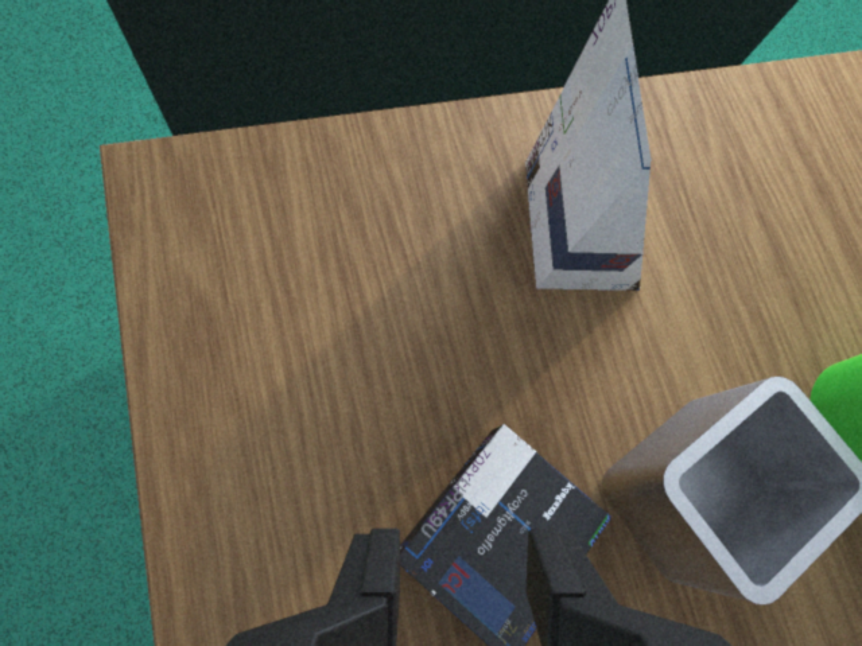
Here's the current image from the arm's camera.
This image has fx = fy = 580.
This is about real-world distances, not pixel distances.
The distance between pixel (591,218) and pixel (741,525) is 0.208 m.
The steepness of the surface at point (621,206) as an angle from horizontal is 90°.
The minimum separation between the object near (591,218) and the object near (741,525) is 0.081 m.
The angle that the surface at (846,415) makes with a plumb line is 3°.
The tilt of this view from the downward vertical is 19°.
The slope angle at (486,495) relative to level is 0°.
